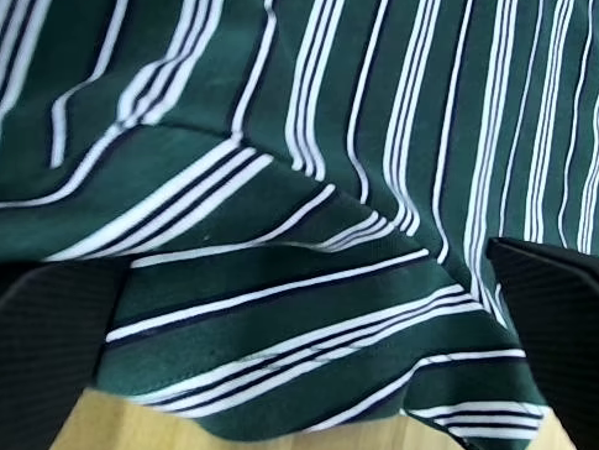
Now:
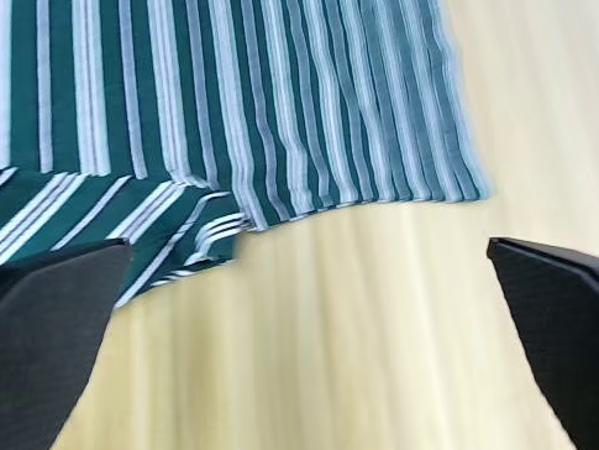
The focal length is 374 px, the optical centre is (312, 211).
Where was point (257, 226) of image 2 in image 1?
hidden
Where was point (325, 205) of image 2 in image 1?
out of view
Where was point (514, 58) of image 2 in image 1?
out of view
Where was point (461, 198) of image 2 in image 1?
out of view
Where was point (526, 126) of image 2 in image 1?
out of view
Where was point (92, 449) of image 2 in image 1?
out of view
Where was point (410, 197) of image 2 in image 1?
out of view
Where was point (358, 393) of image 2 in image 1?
out of view
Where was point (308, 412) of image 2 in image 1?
out of view
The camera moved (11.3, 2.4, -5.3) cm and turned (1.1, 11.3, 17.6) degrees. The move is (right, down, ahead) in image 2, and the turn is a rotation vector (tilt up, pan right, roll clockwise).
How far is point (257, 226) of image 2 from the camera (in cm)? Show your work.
In image 1: hidden, so can't triangulate
Depth by eye ~ 21.0 cm
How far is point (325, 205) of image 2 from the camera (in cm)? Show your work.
In image 1: out of view, so can't triangulate
Depth by eye ~ 23.7 cm
